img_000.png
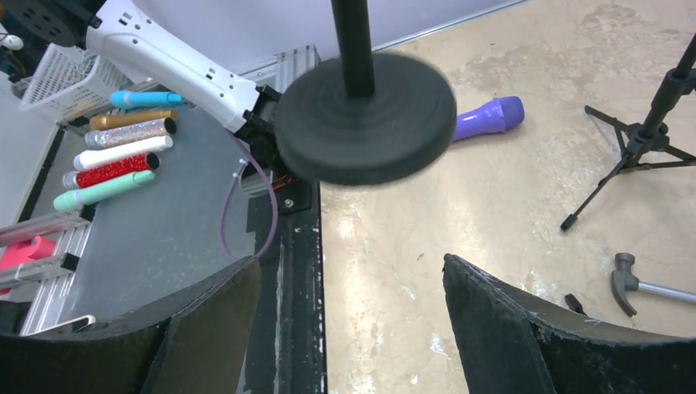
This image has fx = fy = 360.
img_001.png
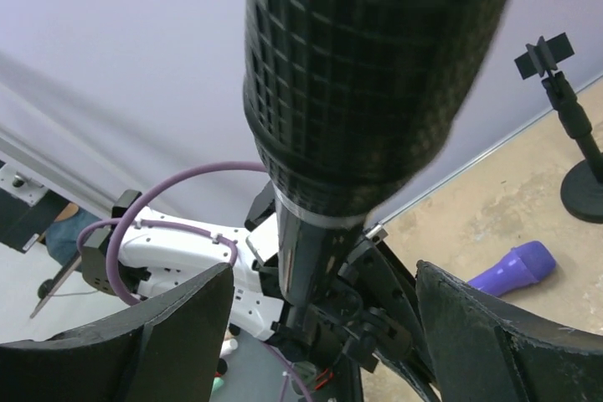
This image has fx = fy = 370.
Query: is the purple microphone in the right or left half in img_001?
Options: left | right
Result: right
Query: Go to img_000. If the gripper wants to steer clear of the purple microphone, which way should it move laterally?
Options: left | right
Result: left
